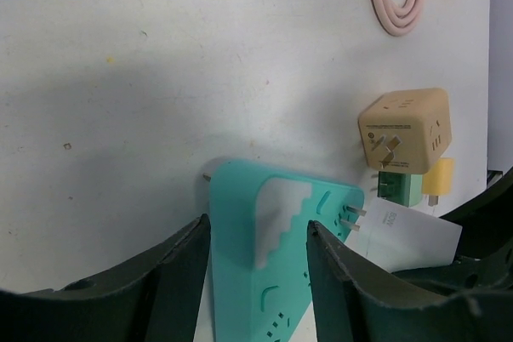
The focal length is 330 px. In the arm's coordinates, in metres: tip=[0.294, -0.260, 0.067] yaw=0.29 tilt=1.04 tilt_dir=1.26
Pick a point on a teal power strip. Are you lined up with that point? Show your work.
Teal power strip: pixel (264, 205)
Going straight down, the gripper lands at: (237, 221)
Offset right in the picture ≈ 0.011 m
Offset up in the picture ≈ 0.008 m
Picture right, in the arm's axes = (cos(yaw), sin(yaw)) = (cos(0.29), sin(0.29)) = (0.958, 0.286)
Picture up, in the arm's axes = (-sin(yaw), cos(yaw)) = (-0.286, 0.958)
Move = offset right × picture right + offset up × picture up = 0.011 × (0.958, 0.286) + 0.008 × (-0.286, 0.958) = (0.008, 0.011) m
New position = tip + move = (0.294, -0.260) + (0.008, 0.011) = (0.302, -0.249) m
Length of the move = √(0.008² + 0.011²) = 0.014 m
Lined up (within 0.02 m)? 0.014 < 0.02, so yes
